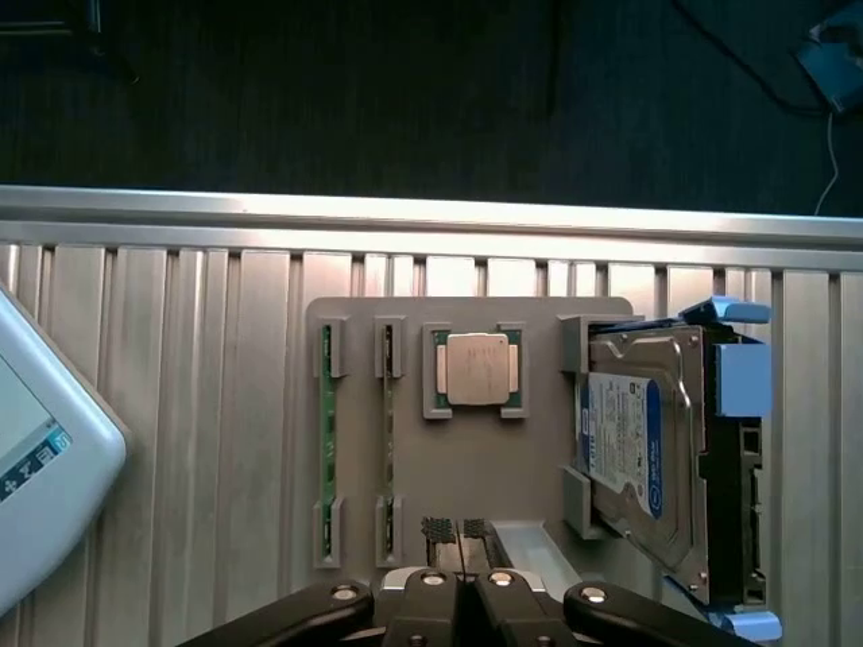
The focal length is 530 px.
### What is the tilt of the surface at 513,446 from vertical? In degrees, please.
89 degrees.

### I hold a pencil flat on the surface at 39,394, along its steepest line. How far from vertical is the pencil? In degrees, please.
81 degrees.

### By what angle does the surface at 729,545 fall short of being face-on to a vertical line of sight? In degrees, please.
1 degree.

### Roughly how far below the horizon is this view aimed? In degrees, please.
86 degrees.

